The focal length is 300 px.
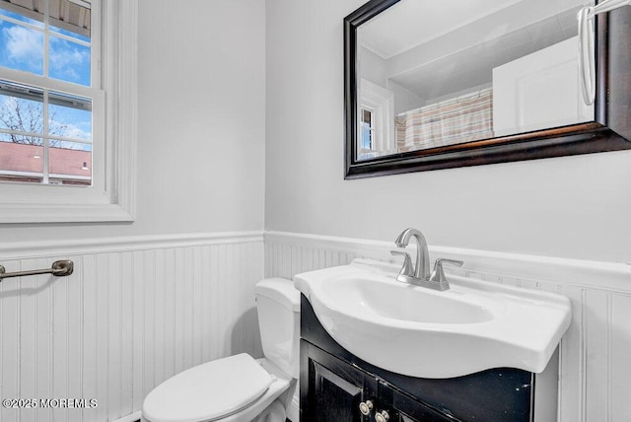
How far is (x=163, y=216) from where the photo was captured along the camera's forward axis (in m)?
1.50

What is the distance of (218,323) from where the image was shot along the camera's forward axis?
5.50 ft

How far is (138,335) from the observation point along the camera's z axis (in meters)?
1.43

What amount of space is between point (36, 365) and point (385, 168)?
158 centimetres

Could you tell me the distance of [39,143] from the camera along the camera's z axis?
1.27 metres

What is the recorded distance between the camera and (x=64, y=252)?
4.11 ft

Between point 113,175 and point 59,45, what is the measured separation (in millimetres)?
588

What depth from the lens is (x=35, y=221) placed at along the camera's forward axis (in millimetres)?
1175

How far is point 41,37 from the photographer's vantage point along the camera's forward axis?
1281 millimetres

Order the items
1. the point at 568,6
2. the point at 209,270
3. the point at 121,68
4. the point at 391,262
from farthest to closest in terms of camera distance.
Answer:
the point at 209,270 → the point at 121,68 → the point at 391,262 → the point at 568,6

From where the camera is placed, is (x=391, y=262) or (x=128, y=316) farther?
(x=128, y=316)

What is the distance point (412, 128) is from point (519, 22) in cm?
40

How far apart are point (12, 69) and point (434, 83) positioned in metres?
1.63

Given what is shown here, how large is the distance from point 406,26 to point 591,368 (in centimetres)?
118

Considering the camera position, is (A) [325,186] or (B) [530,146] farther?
(A) [325,186]

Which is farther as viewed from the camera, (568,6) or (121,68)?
(121,68)

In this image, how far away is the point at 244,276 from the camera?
1780 millimetres

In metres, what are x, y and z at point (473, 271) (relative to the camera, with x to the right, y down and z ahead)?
(0.49, 0.19, 0.93)

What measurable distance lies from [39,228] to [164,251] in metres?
0.48

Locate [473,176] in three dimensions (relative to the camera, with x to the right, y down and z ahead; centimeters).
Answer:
(49, -11, 94)

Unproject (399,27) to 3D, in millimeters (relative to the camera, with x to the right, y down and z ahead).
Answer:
(319, -696, 1144)

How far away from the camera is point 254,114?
72.1 inches

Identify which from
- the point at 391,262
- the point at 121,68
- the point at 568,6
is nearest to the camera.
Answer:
the point at 568,6
